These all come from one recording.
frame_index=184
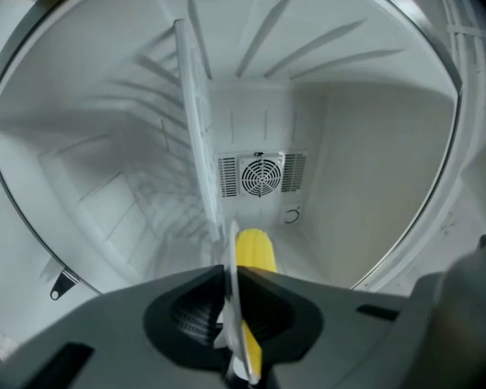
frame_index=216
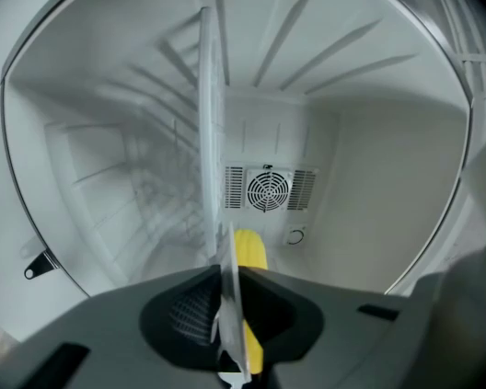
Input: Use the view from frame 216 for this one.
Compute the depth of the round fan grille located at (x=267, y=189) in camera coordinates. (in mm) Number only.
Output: 262
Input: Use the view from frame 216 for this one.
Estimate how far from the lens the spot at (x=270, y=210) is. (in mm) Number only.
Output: 287
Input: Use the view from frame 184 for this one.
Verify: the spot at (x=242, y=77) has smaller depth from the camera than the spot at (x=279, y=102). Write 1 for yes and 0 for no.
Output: 1
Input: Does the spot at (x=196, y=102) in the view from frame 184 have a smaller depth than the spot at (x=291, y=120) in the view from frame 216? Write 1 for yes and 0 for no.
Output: 1
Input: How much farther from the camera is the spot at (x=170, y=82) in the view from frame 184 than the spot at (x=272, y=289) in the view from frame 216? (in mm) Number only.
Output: 94
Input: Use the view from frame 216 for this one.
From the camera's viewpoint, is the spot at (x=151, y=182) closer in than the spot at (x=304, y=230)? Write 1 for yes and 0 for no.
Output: 1
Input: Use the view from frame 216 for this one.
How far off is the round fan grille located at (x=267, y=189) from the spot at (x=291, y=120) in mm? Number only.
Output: 130
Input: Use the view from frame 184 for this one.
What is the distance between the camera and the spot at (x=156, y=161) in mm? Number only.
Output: 232
